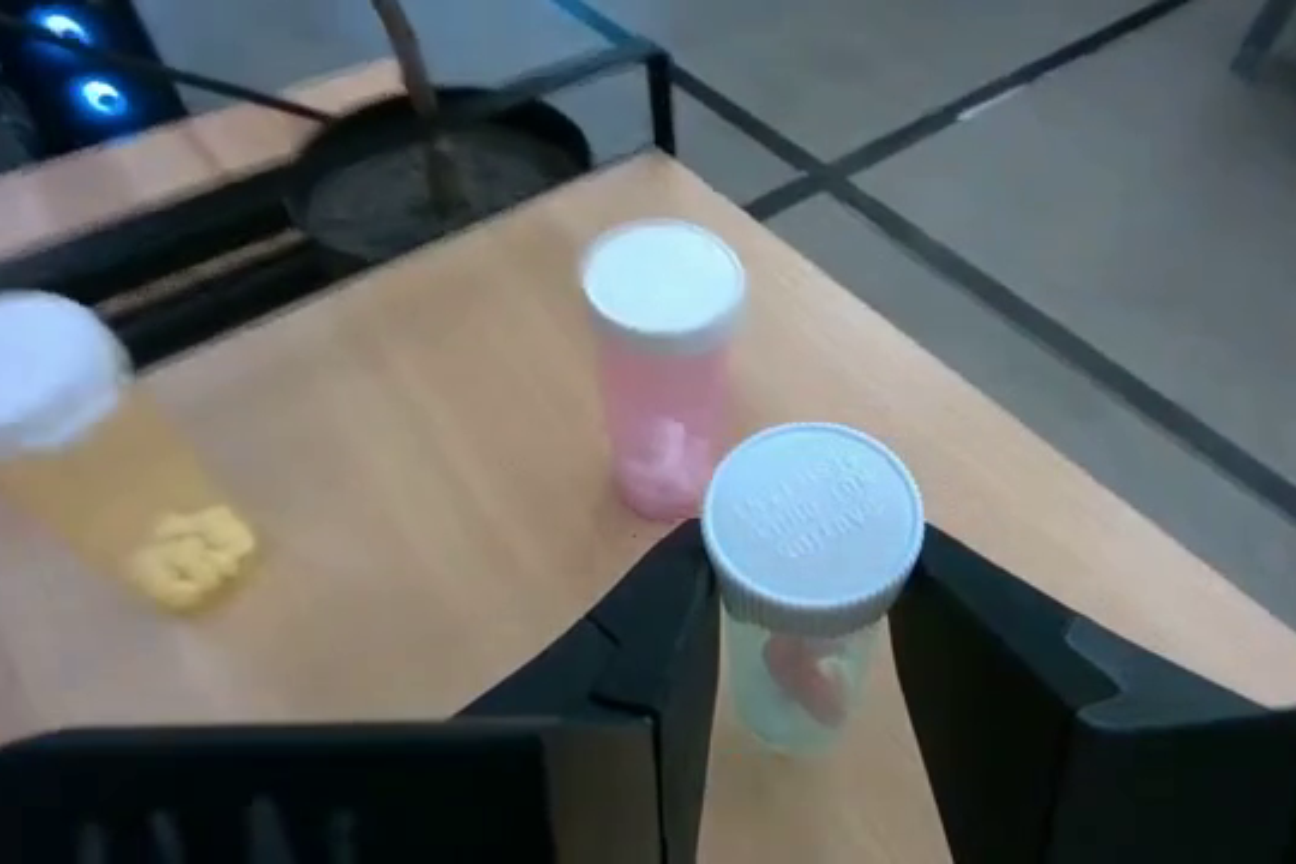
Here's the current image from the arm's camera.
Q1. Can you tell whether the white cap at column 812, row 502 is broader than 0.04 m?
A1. No.

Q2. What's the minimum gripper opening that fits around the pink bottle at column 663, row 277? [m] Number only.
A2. 0.02

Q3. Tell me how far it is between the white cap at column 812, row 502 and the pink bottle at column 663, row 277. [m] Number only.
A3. 0.05

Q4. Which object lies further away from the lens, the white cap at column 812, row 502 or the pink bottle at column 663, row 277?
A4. pink bottle

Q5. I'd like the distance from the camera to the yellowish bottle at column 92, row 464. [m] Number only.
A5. 0.12

